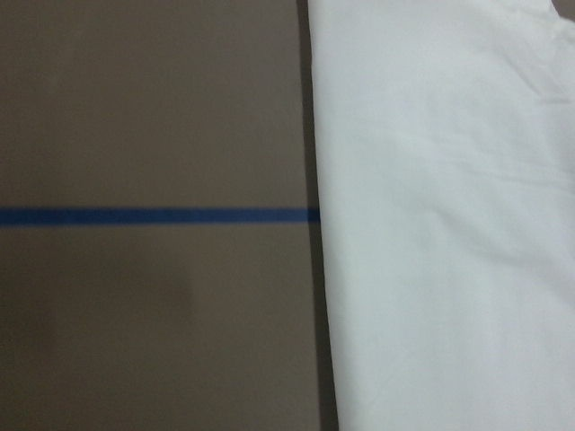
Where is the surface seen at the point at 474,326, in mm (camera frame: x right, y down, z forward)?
(130, 76, 291)

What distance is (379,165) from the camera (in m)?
0.285

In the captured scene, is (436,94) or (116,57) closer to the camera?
(116,57)

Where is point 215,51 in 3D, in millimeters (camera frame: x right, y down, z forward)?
(-46, -105, 263)

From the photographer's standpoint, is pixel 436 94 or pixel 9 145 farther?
pixel 436 94

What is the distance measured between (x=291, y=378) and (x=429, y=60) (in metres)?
0.254

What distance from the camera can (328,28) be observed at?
296 mm

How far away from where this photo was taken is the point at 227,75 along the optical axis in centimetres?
26.3

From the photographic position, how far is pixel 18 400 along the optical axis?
195 mm

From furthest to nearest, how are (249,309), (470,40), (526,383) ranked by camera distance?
(470,40) > (526,383) > (249,309)

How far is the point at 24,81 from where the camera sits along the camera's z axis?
0.221 meters

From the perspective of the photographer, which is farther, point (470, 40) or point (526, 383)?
point (470, 40)

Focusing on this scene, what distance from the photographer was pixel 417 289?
0.914 feet

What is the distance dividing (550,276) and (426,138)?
14.9cm

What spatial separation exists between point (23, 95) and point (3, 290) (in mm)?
101

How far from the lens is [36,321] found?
0.203 m

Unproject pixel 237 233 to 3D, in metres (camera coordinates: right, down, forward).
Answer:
(-0.030, 0.009, 0.245)

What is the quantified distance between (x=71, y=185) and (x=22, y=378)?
0.097 metres

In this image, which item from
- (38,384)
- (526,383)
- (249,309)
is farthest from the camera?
(526,383)

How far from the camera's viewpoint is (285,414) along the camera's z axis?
0.777 ft

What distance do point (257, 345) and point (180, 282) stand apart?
56 mm

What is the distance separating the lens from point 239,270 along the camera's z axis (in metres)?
0.242

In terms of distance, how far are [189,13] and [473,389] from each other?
1.014ft
